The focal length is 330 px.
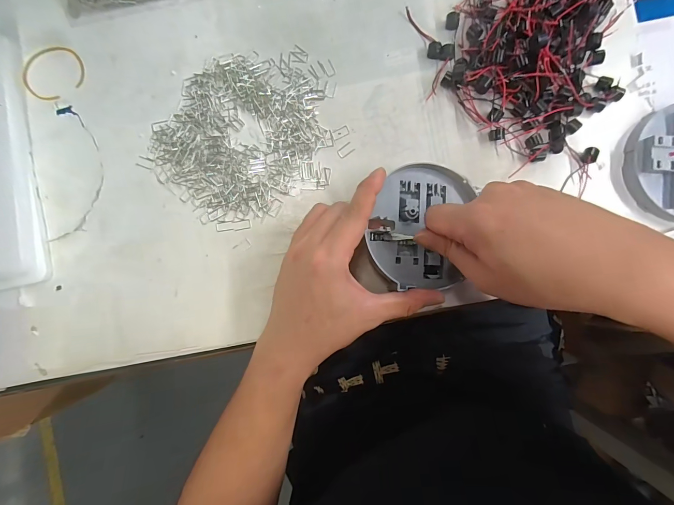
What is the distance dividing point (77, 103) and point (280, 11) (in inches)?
8.24

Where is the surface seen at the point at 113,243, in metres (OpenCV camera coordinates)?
(-0.207, -0.008, 0.301)

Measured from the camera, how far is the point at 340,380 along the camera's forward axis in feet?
1.359

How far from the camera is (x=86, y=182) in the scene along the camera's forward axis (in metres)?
0.302

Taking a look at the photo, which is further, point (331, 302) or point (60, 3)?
point (60, 3)

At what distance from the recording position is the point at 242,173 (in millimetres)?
300

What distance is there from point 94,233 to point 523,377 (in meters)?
0.478

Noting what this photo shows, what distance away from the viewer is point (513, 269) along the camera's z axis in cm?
19.4

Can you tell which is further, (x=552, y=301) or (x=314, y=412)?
(x=314, y=412)

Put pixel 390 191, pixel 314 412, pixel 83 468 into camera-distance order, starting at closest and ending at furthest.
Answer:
pixel 390 191
pixel 314 412
pixel 83 468

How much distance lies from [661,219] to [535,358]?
20.4 cm

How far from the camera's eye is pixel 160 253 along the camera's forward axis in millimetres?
301

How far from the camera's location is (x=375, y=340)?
0.418m

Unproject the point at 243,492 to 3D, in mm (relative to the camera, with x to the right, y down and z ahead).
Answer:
(-79, 202, 275)

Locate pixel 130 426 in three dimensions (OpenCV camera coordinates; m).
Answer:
(-0.756, 0.635, 1.193)

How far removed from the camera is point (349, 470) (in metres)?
0.339

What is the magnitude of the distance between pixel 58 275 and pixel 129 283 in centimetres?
6.9

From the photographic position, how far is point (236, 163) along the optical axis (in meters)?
0.301

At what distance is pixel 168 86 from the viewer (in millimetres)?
307

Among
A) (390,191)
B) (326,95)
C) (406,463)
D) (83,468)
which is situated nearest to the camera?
(390,191)

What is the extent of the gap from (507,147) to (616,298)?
172mm

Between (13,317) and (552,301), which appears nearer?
(552,301)

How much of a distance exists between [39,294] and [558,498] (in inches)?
20.53
